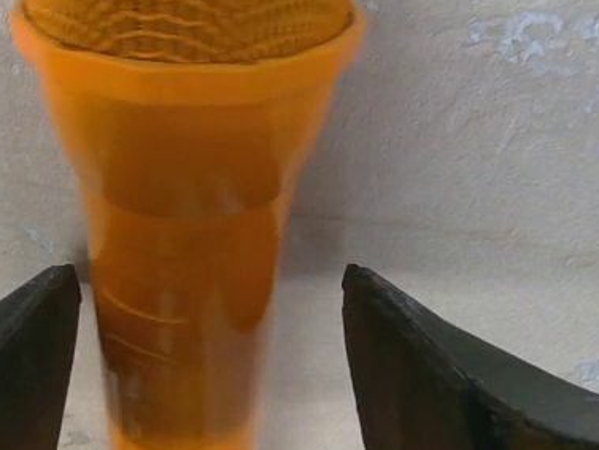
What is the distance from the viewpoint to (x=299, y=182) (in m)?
0.149

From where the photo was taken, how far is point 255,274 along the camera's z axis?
0.389 feet

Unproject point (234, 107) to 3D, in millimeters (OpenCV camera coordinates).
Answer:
(-9, -16, 91)

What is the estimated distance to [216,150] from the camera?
9.5 centimetres

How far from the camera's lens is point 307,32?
94 millimetres

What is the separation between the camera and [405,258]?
0.165 m

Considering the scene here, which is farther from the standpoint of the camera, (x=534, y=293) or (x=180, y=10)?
(x=534, y=293)

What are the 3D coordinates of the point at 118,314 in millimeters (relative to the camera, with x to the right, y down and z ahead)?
(-32, 16, 119)

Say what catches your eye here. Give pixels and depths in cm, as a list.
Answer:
- orange microphone (188,126): 9.1 cm

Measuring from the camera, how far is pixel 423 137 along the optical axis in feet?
0.486

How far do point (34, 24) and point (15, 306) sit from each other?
4.8cm

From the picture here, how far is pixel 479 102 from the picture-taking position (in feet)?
0.478

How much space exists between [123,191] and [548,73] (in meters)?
0.092

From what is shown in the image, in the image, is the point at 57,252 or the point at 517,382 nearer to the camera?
the point at 517,382

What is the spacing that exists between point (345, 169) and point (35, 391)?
77mm

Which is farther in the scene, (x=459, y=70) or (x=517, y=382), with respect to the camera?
(x=459, y=70)

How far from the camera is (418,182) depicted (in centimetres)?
15.4

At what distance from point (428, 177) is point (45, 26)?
0.091 metres
